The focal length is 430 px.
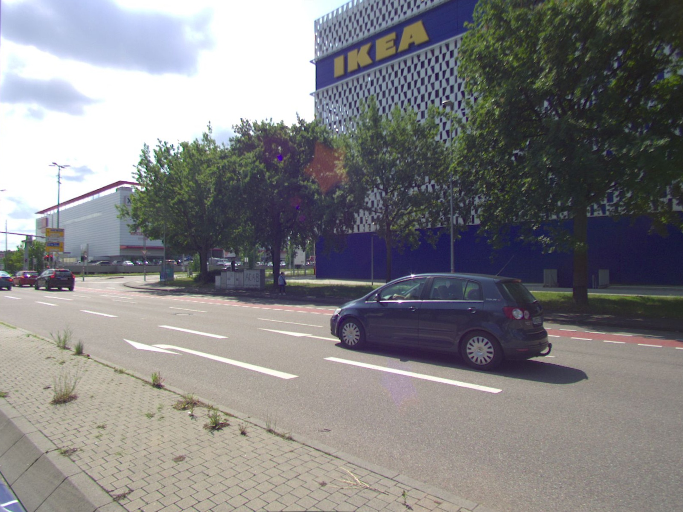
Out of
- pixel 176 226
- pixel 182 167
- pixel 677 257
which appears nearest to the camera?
pixel 677 257

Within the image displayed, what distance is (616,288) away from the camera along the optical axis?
91.5ft

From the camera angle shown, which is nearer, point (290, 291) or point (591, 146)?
point (591, 146)

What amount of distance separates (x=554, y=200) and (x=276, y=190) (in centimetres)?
1556

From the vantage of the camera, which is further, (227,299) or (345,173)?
(227,299)

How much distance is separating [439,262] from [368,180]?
56.3ft

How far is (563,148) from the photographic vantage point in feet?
51.9

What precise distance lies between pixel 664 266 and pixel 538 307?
93.8ft

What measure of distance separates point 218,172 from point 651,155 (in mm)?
22577

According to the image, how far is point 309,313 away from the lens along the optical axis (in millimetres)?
16770

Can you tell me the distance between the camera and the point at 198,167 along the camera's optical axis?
37.7 meters

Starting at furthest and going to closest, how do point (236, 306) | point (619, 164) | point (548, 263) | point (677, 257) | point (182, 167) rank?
point (182, 167) > point (548, 263) > point (677, 257) > point (236, 306) > point (619, 164)

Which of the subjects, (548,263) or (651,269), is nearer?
(651,269)

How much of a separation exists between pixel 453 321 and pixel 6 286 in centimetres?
3499

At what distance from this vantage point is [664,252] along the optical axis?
95.1 ft

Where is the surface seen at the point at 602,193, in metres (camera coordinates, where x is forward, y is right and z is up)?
(18.18, 10.60, 2.48)

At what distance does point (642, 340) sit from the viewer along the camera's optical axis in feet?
37.2

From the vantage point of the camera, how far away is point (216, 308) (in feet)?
59.1

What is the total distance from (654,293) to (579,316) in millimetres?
22676

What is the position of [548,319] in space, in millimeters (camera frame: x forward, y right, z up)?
(6473, 3019, -902)

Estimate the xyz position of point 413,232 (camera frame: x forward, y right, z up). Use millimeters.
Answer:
(28344, 4620, 1492)

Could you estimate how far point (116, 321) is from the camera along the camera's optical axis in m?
11.9

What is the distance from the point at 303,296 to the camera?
27.4 meters
